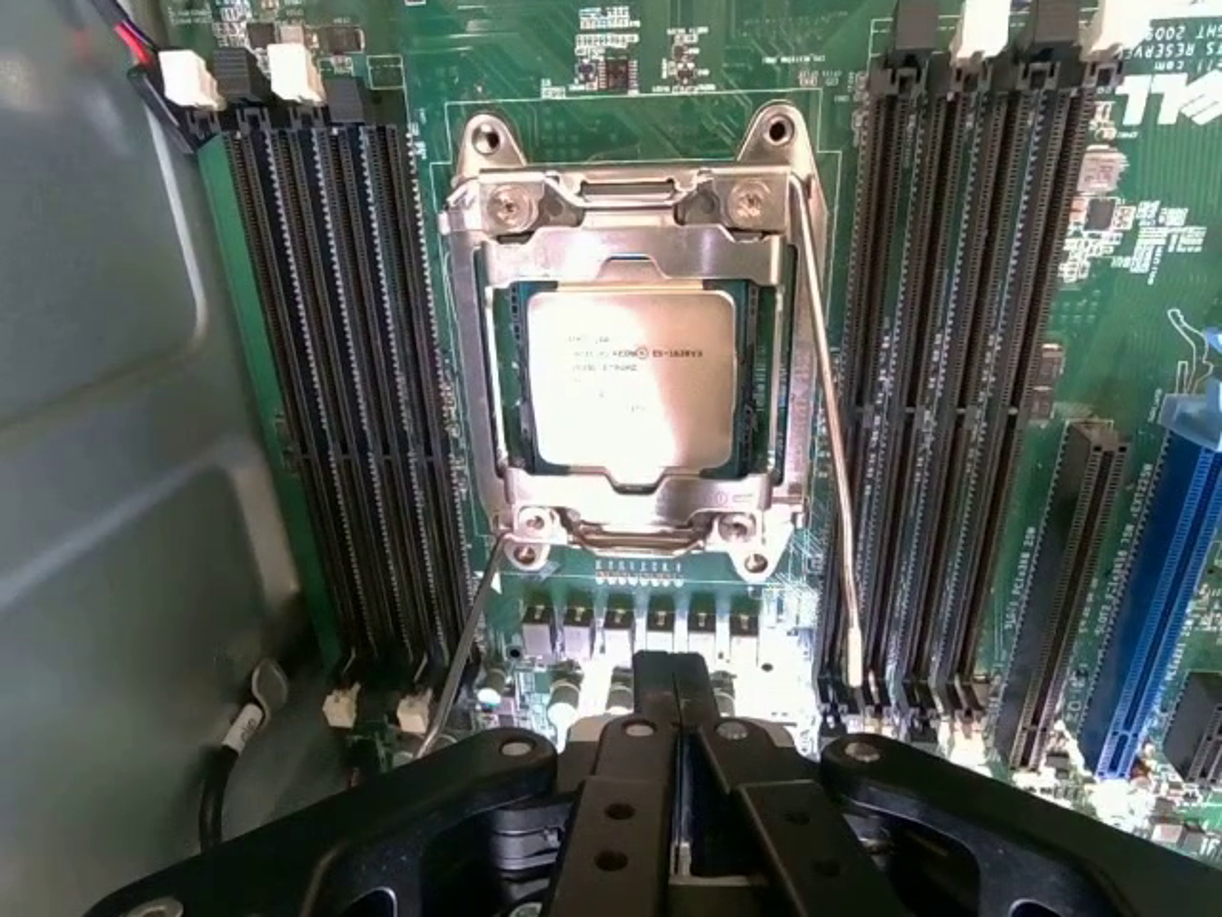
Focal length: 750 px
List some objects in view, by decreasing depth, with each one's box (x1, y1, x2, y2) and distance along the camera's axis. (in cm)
- black cable: [199, 745, 239, 850]; 17.9 cm
- silver CPU processor: [441, 103, 827, 583]; 15.5 cm
- green motherboard: [162, 0, 1222, 856]; 14.6 cm

